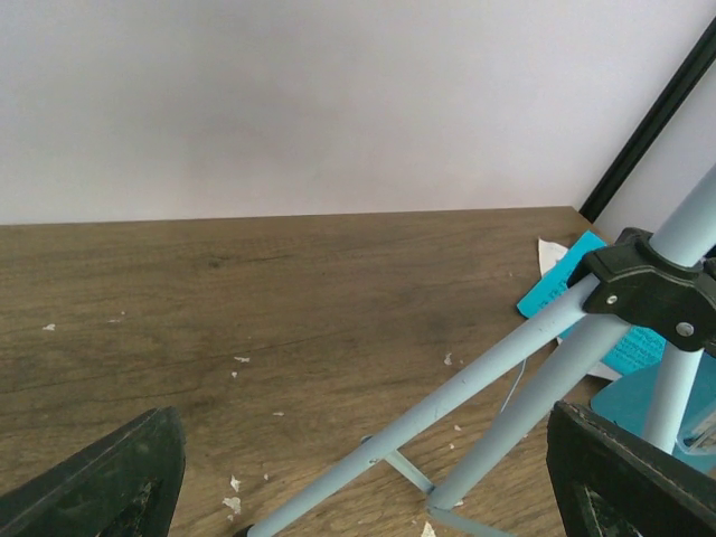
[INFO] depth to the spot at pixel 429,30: 53 centimetres.
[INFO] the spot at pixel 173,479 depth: 9 centimetres.
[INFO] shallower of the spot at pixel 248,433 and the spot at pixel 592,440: The spot at pixel 592,440.
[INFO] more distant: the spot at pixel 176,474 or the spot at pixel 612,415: The spot at pixel 612,415.
